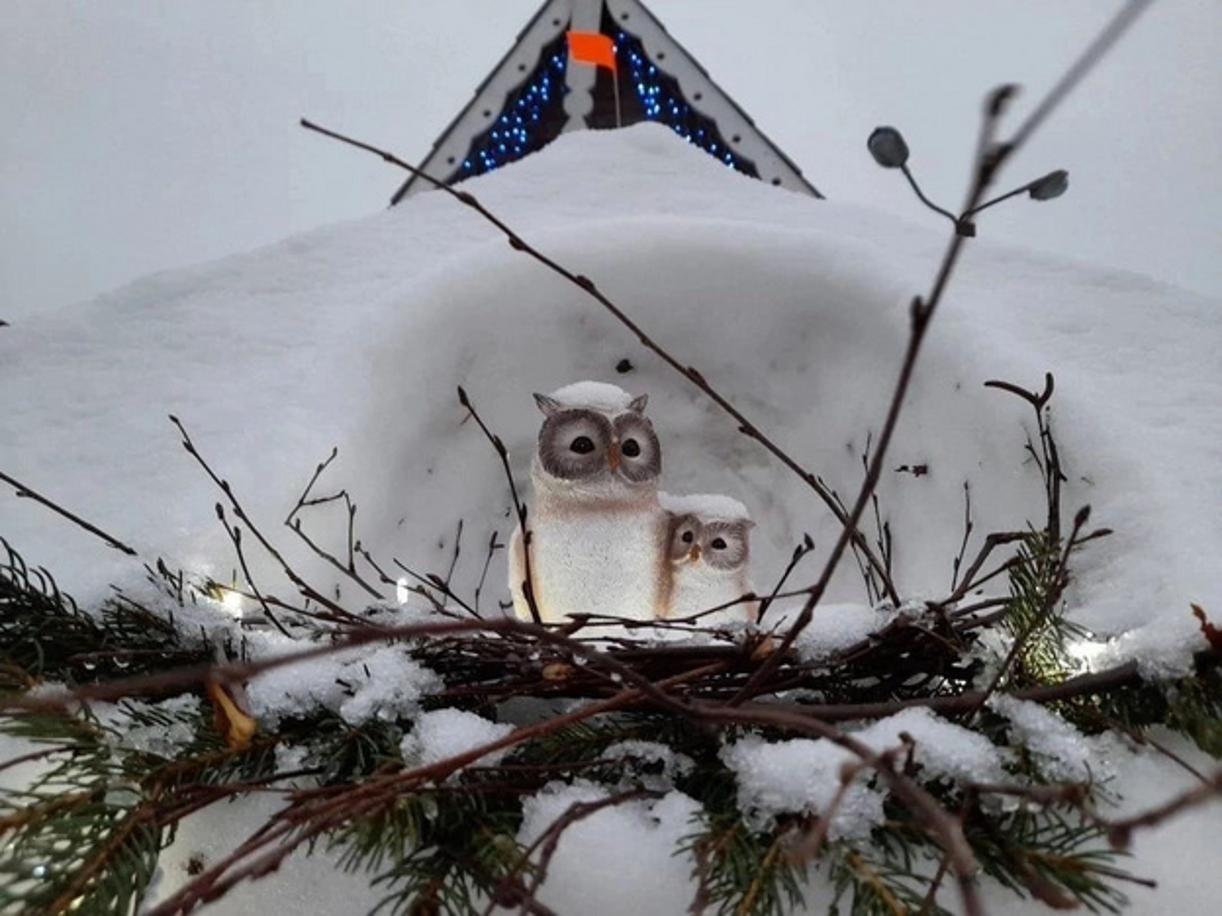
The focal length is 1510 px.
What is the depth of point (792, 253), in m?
1.58
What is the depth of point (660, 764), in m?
1.03
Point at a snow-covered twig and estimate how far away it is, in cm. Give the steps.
Location: (643, 335)
Edges: (302, 118), (895, 594)
Size in the image = sqrt((895 - 302)^2 + (594 - 118)^2) = 760 px
True size: about 55.4 cm
Depth = focal length * true size / size in the image = 1510 * 55.4 / 760 = 110.1 cm
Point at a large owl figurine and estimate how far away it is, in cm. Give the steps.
Location: (594, 509)
Edges: (590, 613), (598, 382)
Size in the image = sqrt((598 - 590)^2 + (613 - 382)^2) = 231 px
True size: about 21.6 cm
Depth = focal length * true size / size in the image = 1510 * 21.6 / 231 = 141.2 cm
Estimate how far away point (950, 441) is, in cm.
146.2
